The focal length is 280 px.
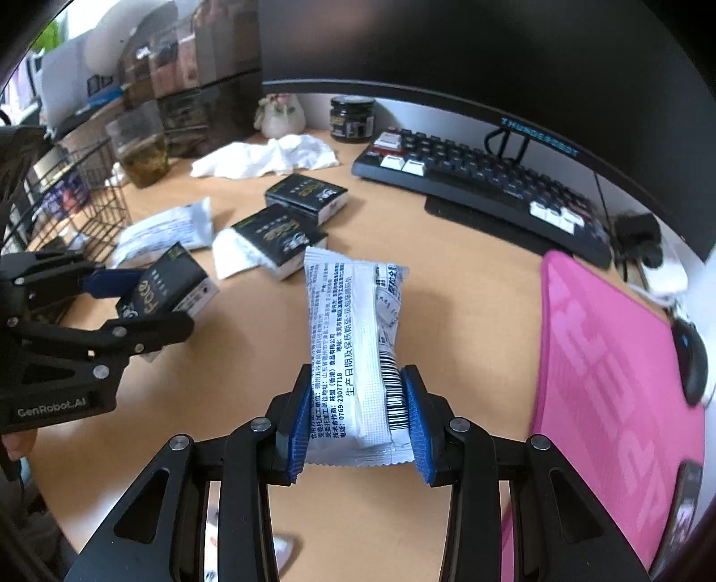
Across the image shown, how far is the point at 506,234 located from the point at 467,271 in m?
0.076

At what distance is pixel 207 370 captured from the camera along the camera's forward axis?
0.150 m

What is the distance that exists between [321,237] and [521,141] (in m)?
0.294

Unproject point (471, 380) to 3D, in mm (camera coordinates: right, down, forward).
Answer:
(69, 48, 152)

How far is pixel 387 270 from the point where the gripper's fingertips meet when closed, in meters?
0.052

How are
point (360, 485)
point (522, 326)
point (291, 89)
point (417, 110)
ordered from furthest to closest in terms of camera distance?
point (417, 110)
point (291, 89)
point (522, 326)
point (360, 485)

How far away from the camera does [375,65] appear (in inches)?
6.79

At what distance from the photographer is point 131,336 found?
9.7cm

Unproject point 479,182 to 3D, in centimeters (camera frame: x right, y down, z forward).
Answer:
(12.7, -12.1, 24.5)

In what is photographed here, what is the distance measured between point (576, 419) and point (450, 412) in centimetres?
13.1

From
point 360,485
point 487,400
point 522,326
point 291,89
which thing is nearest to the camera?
point 360,485

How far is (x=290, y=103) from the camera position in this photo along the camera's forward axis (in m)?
0.322

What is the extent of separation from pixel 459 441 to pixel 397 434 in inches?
1.12

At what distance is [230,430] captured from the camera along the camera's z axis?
130 mm

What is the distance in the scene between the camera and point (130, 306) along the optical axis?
124mm

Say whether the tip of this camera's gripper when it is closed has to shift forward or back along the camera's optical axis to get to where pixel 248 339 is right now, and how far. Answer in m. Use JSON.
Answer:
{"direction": "forward", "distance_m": 0.035}

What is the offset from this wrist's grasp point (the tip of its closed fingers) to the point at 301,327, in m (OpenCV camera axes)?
(-0.036, -0.020, 0.042)

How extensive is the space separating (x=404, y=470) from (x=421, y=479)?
0.011 meters

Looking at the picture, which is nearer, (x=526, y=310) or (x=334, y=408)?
(x=334, y=408)

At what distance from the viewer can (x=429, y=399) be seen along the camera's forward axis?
0.089 m

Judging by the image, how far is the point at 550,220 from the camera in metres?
0.224

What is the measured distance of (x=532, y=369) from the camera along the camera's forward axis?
0.155 metres

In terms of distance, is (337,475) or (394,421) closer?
(394,421)

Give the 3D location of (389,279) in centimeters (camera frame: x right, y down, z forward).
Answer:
(1.5, -1.0, 12.8)

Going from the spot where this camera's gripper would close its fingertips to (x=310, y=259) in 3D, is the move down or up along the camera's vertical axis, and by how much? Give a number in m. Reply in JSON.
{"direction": "up", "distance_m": 0.055}

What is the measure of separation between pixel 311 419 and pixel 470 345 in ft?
0.379

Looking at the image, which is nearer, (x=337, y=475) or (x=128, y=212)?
(x=337, y=475)
